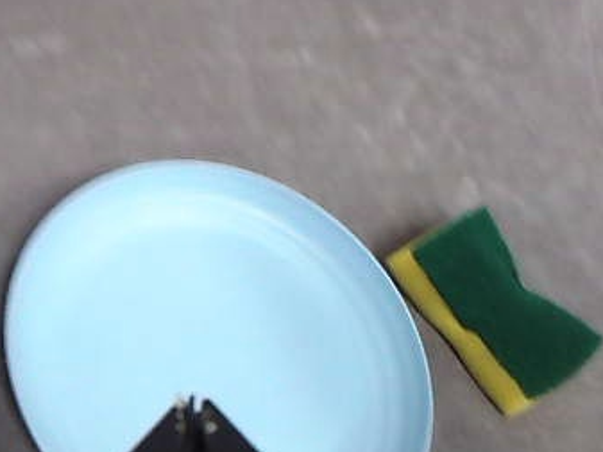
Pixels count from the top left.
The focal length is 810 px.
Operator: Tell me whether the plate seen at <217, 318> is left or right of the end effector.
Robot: Right.
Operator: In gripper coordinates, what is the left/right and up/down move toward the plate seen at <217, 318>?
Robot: 0.4 inches to the right and 3.5 inches down.
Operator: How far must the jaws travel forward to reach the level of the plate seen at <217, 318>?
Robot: Approx. 9.5 inches.
